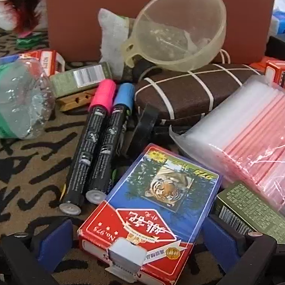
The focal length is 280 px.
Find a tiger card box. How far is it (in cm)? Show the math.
Position in the image: (154, 199)
Opposite edges: (106, 197), (194, 238)
Span in pixels = √((194 - 106)² + (238 - 197)²) = 97 px
Physical span ≈ 5.7 cm
Depth = focal length · physical span / span in pixels = 280 · 5.7 / 97 = 16.5 cm
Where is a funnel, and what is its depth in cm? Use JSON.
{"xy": [180, 28], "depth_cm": 26.8}
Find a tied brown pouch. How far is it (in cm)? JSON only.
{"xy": [187, 91], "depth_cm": 23.1}
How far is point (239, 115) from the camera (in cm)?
20.1
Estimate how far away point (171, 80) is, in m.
0.242
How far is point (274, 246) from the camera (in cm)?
8.7
